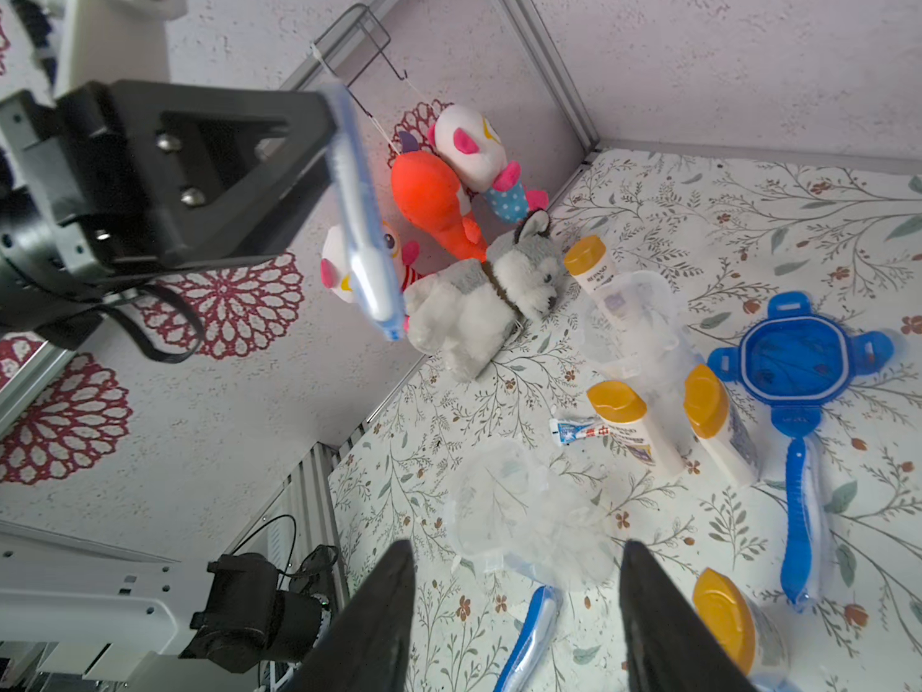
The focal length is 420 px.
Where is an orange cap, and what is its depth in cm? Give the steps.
Location: (705, 403)
Opposite edges: (685, 410), (726, 391)
Span in the image = √((726 - 685)² + (410 - 391)²) = 45 px
Actual span ≈ 2.7 cm
Distance = focal length · actual span / span in the image = 420 · 2.7 / 45 = 25.2 cm
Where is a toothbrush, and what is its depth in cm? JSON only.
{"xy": [536, 635], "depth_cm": 35.0}
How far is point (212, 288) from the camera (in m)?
0.608
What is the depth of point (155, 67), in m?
0.184
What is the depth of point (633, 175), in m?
0.640
